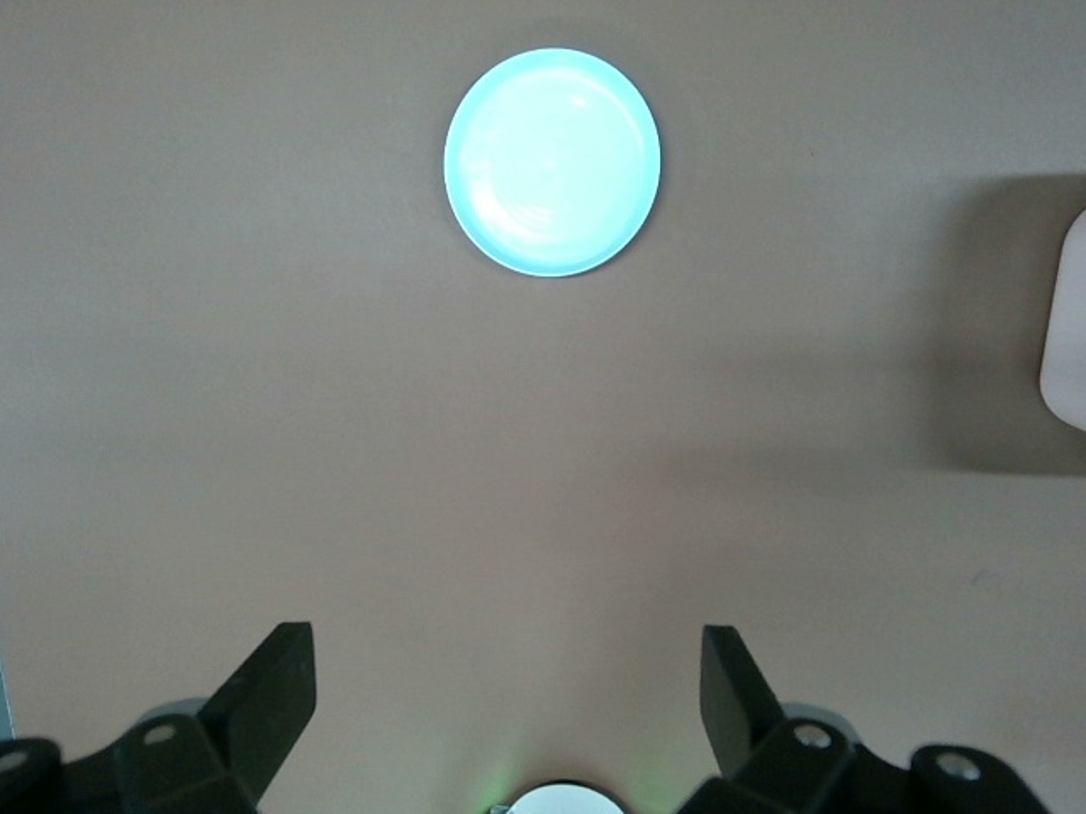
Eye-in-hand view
What does the blue plate at (552,148) measure across?
[1] 29.4 centimeters
[2] 18.3 centimeters
Answer:
[2] 18.3 centimeters
Checking: how far is the blue plate at (552,148) from my camera right now?
[1] 157.5 centimeters
[2] 94.5 centimeters
[3] 56.7 centimeters
[4] 34.0 centimeters
Answer:
[3] 56.7 centimeters
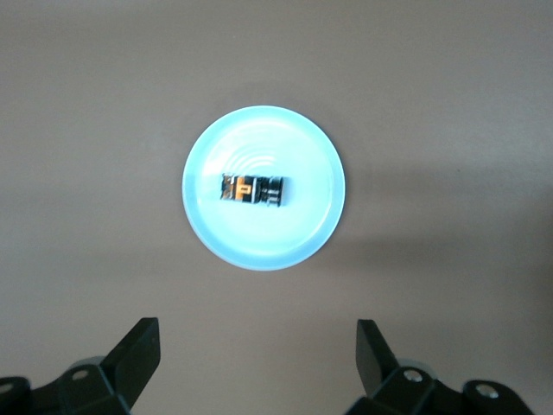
Checking: how far is the blue plate at (268,142) from my camera right now?
[1] 85.5 centimeters
[2] 57.2 centimeters
[3] 38.2 centimeters
[4] 127.8 centimeters
Answer:
[3] 38.2 centimeters
